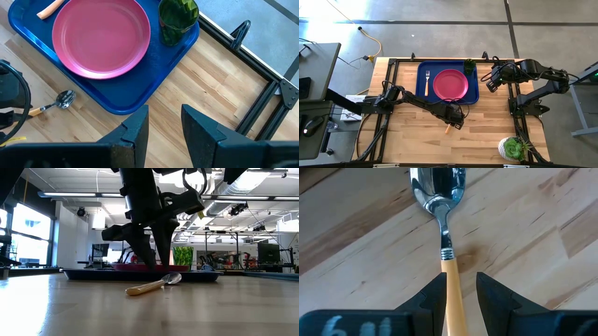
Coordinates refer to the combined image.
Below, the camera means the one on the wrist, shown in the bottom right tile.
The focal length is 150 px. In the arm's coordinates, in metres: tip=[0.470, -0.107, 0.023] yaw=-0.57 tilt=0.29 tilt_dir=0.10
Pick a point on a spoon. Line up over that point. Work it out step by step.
Spoon: pixel (448, 256)
Where the gripper would land: (455, 271)
Gap right in the image ≈ -0.006 m
Gap up in the image ≈ 0.013 m
Image right, in the arm's axes = (cos(yaw), sin(yaw)) = (cos(-0.57), sin(-0.57)) = (0.842, -0.540)
Image up, in the arm's axes = (-sin(yaw), cos(yaw)) = (0.540, 0.842)
Move = gap right × image right + gap up × image up = -0.006 × (0.842, -0.540) + 0.013 × (0.540, 0.842) = (0.002, 0.014) m
Target = tip + move = (0.470, -0.107) + (0.002, 0.014) = (0.472, -0.093) m
Length of the move = √(0.002² + 0.014²) = 0.014 m
Lined up before the move (within 0.02 m)? 0.014 < 0.02, so yes
